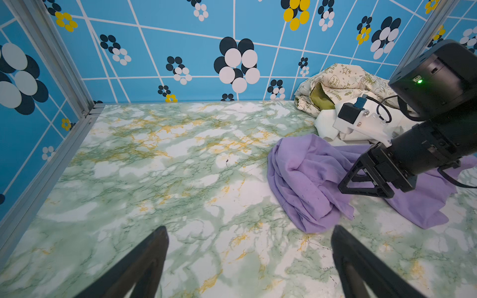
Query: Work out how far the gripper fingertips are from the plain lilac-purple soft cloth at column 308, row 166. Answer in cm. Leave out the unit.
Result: 27
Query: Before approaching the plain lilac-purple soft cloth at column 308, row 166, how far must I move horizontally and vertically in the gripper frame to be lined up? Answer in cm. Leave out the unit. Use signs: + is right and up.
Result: [13, -11]
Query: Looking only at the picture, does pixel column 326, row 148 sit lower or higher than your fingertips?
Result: higher
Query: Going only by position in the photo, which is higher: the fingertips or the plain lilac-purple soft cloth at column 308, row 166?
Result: the plain lilac-purple soft cloth at column 308, row 166
